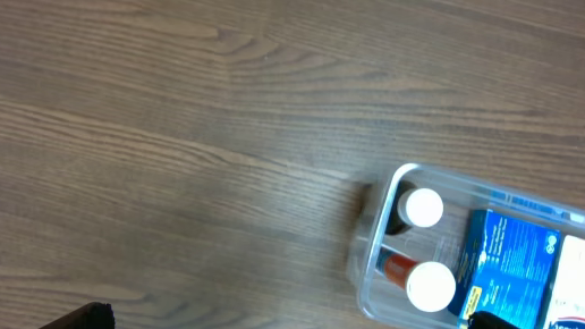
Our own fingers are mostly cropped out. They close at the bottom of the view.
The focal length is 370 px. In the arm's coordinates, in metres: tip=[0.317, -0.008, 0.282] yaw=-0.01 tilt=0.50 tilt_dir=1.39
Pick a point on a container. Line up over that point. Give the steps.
Container: pixel (426, 244)
Where the gripper would land: (261, 237)
Offset right in the picture ≈ 0.179 m
Offset up in the picture ≈ -0.008 m
Picture right, in the arm's axes = (cos(yaw), sin(yaw)) = (cos(-0.01), sin(-0.01)) = (1.000, -0.010)
Picture up, in the arm's axes = (-sin(yaw), cos(yaw)) = (0.010, 1.000)
Move = offset right × picture right + offset up × picture up = 0.179 × (1.000, -0.010) + (-0.008) × (0.010, 1.000) = (0.179, -0.010) m
New position = tip + move = (0.317, -0.008) + (0.179, -0.010) = (0.496, -0.018) m
Length of the move = √(0.179² + (-0.010)²) = 0.179 m
Lined up before moving (within 0.02 m)? 0.179 ≥ 0.02, so no
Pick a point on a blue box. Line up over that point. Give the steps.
Blue box: pixel (511, 245)
Where the gripper would land: (261, 237)
Offset right in the picture ≈ 0.251 m
Offset up in the picture ≈ -0.005 m
Picture right, in the arm's axes = (cos(yaw), sin(yaw)) = (cos(-0.01), sin(-0.01)) = (1.000, -0.010)
Picture up, in the arm's axes = (-sin(yaw), cos(yaw)) = (0.010, 1.000)
Move = offset right × picture right + offset up × picture up = 0.251 × (1.000, -0.010) + (-0.005) × (0.010, 1.000) = (0.251, -0.008) m
New position = tip + move = (0.317, -0.008) + (0.251, -0.008) = (0.568, -0.016) m
Length of the move = √(0.251² + (-0.008)²) = 0.251 m
Lined up before moving (within 0.02 m)? 0.251 ≥ 0.02, so no
